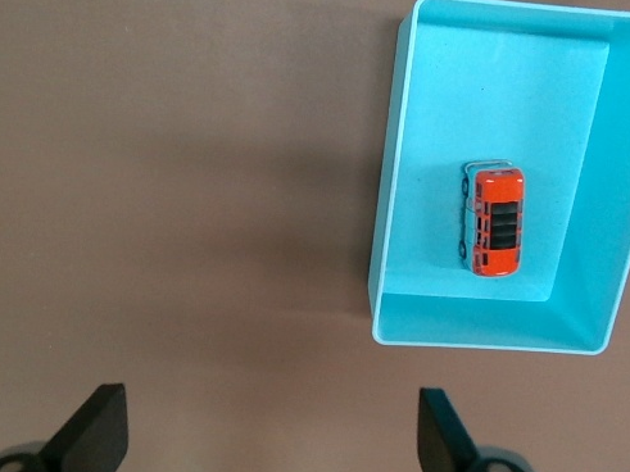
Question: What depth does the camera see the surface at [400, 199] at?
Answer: about 544 mm

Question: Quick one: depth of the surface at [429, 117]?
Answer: about 517 mm

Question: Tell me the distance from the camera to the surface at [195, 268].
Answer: about 560 mm

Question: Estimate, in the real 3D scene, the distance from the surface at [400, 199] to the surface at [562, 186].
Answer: about 181 mm

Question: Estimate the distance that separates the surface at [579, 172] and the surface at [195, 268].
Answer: about 438 mm

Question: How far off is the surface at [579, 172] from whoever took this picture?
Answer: about 543 mm

